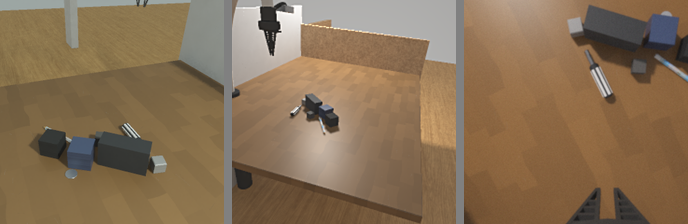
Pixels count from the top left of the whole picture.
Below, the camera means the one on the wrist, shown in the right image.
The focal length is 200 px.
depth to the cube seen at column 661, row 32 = 35.8 centimetres
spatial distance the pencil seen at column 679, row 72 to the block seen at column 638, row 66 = 9.1 centimetres
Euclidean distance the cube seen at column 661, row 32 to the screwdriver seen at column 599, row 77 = 13.8 centimetres
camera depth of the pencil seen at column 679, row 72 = 39.7 centimetres
